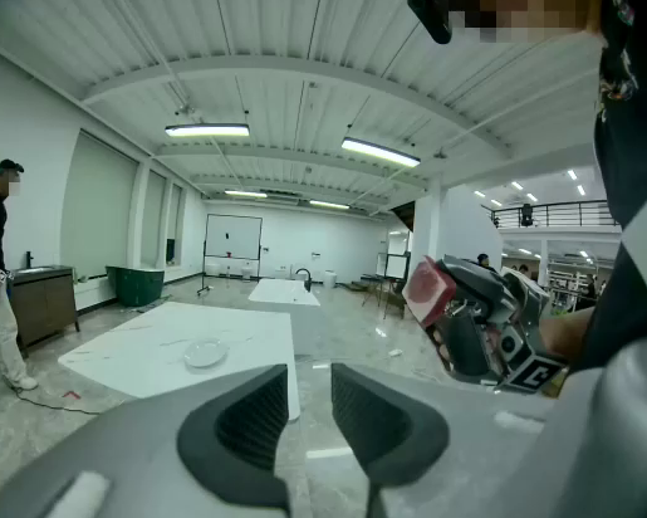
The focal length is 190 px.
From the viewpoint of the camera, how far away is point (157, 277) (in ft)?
8.751

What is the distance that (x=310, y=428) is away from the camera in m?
0.993

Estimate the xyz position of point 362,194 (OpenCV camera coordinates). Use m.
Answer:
(1.064, -1.754, 4.998)

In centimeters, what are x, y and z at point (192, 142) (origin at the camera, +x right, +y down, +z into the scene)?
(-237.7, -222.1, 276.4)

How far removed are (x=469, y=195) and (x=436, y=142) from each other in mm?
1849

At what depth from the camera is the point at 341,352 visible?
205.9 centimetres

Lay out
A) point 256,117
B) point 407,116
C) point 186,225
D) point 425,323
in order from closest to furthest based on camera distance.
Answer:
point 425,323 → point 407,116 → point 256,117 → point 186,225

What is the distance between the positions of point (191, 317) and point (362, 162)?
3790 millimetres

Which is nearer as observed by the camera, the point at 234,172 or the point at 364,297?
the point at 234,172

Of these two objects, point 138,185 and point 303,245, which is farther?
point 303,245

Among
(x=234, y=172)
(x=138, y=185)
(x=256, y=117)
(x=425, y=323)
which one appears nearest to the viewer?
(x=425, y=323)

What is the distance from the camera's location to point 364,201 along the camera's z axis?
5.221 meters

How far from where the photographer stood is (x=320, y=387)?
142.3 centimetres

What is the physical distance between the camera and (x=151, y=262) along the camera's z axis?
3.346m

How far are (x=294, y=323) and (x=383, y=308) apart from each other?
9.277 feet

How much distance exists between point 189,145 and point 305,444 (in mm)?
4568

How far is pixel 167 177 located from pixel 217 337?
4.820 m

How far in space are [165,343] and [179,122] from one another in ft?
10.998

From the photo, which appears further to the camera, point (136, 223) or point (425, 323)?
point (136, 223)

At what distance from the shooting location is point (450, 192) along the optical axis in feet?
11.342

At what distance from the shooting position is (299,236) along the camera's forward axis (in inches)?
208.02

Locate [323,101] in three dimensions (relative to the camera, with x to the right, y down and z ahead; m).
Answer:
(0.035, -1.928, 1.954)

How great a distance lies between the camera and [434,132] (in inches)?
88.30
